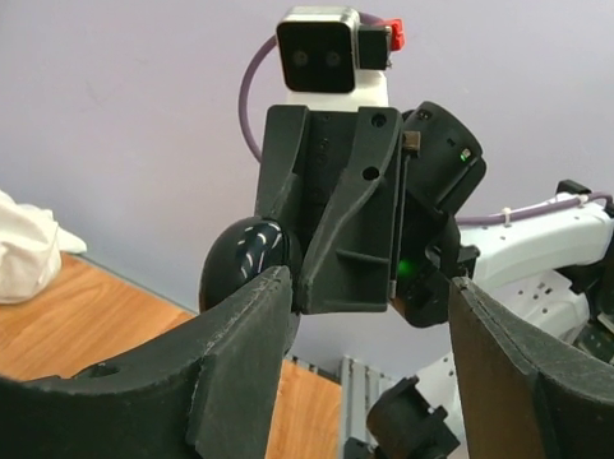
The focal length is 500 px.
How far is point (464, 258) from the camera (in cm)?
38.0
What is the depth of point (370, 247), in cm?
23.6
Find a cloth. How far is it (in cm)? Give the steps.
Position in the image: (8, 242)
Endpoints: (18, 204), (18, 301)
Span in the image = 301 - 204 = 97 px
Real span ~ 10.6 cm
Distance from the camera = focal length * real span / span in the image = 500 * 10.6 / 97 = 54.6 cm
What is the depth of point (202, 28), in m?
0.720
